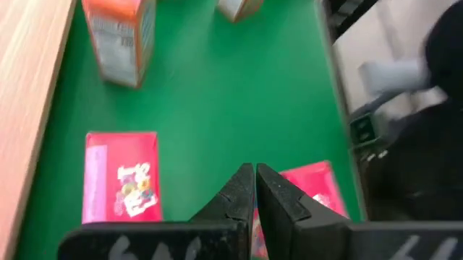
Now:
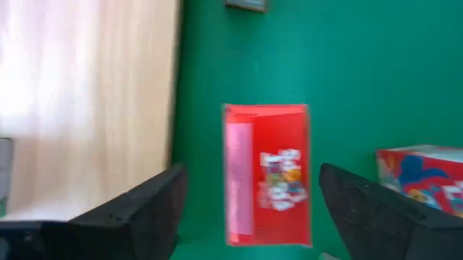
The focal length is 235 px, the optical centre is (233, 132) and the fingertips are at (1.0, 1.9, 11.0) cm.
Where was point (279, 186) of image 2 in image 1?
[132, 194]
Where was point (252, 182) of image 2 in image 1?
[109, 193]
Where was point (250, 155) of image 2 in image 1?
[107, 171]
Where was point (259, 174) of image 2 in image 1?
[116, 186]
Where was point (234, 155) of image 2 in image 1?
[92, 171]
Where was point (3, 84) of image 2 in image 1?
out of view
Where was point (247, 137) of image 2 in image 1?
[104, 156]
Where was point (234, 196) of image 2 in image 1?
[91, 207]
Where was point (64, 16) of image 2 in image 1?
out of view
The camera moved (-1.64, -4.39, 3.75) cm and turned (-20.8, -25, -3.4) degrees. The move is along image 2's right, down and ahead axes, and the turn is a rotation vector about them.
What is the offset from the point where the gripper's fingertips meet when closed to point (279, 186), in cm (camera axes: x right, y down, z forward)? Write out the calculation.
In image 1: (132, 194)
Lens distortion: small
With the camera's turn undone = (132, 194) rotated by (20.8, 25, 3.4) degrees = (241, 102)
Disparity in y = 102 − 186 = -84 px
Pixels from centre = 102 − 132 = -30 px
Depth = (focal length × move down − pixels from centre × move ahead) / disparity = (235 × (-4.39) − (-30) × 3.75) / (-84) = (-1031.65 − (-112.5)) / (-84) = -919.15 / (-84) = 10.9 cm
Right of the camera = (x − centre x) × depth / focal length = (279 − 233) × 10.9 / 235 = 2.1 cm
Down from the camera = (y − centre y) × depth / focal length = (186 − 132) × 10.9 / 235 = 2.5 cm
Offset = (right, down, depth) − fingertips = (2.1, 2.5, 10.9) − (1.0, 1.9, 11.0) = (1.1, 0.6, -0.1) cm
Between the fingers? yes
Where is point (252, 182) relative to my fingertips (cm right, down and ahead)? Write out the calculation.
In image 1: (109, 193)
Lens distortion: small
With the camera's turn undone = (109, 193) rotated by (20.8, 25, 3.4) degrees = (223, 99)
Disparity in y = 99 − 182 = -83 px
Pixels from centre = 99 − 132 = -33 px
Depth = (focal length × move down − pixels from centre × move ahead) / disparity = (235 × (-4.39) − (-33) × 3.75) / (-83) = (-1031.65 − (-123.75)) / (-83) = -907.9 / (-83) = 10.9 cm
Right of the camera = (x − centre x) × depth / focal length = (252 − 233) × 10.9 / 235 = 0.9 cm
Down from the camera = (y − centre y) × depth / focal length = (182 − 132) × 10.9 / 235 = 2.3 cm
Offset = (right, down, depth) − fingertips = (0.9, 2.3, 10.9) − (1.0, 1.9, 11.0) = (-0.1, 0.4, -0.1) cm
Between the fingers? yes
